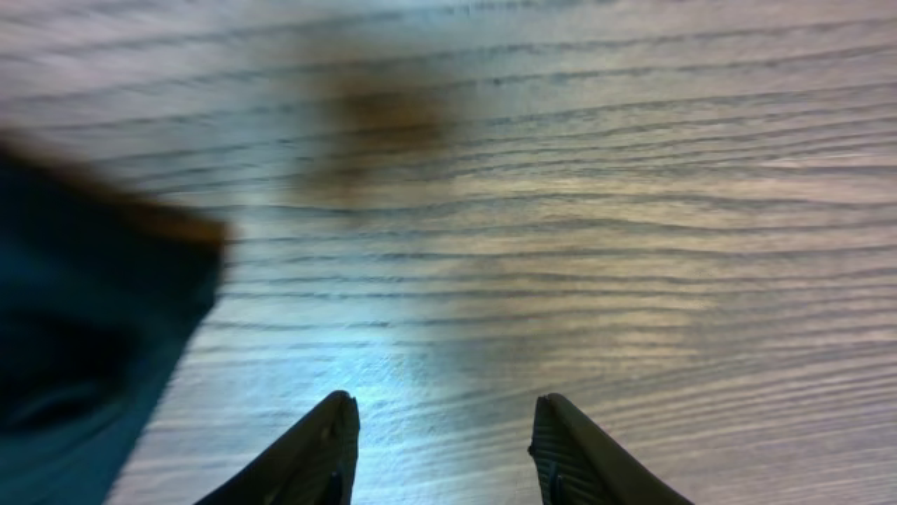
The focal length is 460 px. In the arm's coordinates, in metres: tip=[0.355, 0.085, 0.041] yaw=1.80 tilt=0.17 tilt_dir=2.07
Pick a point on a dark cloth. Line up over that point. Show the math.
Dark cloth: at (107, 286)
Where the gripper would land: (418, 307)
Error right in the picture: about -0.084 m
Error up in the picture: about 0.013 m
Picture right, in the arm's axes = (cos(yaw), sin(yaw)) = (cos(1.80), sin(1.80)) = (-0.227, 0.974)
Picture up, in the arm's axes = (-sin(yaw), cos(yaw)) = (-0.974, -0.227)
Move = error right * picture right + error up * picture up = -0.084 * (-0.227, 0.974) + 0.013 * (-0.974, -0.227) = (0.006, -0.085) m
Goal = tip + move = (0.355, 0.085) + (0.006, -0.085) = (0.361, 0.000) m
Distance to move = sqrt(0.006^2 + (-0.085)^2) = 0.085 m
Lined up before the move (within 0.02 m)? 0.085 >= 0.02, so no
